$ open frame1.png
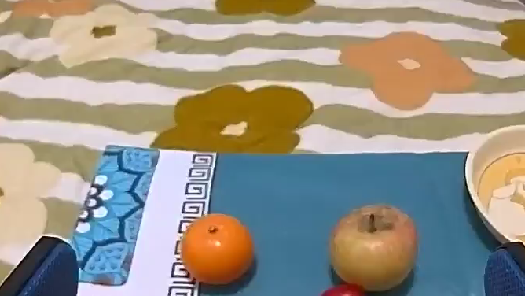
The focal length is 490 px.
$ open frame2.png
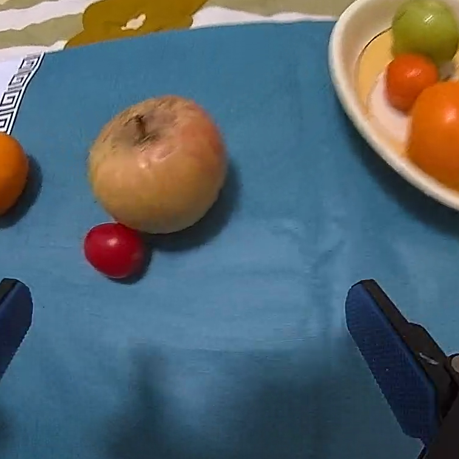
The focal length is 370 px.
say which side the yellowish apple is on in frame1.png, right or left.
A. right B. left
A
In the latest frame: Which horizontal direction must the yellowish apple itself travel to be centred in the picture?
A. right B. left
A
